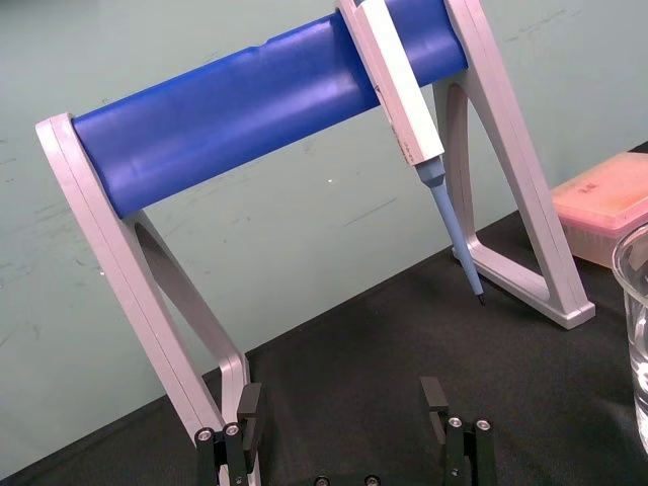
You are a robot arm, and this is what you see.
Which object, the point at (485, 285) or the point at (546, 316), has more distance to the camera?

point at (485, 285)

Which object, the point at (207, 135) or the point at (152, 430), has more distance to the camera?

point at (152, 430)

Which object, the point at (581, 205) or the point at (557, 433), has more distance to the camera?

point at (581, 205)

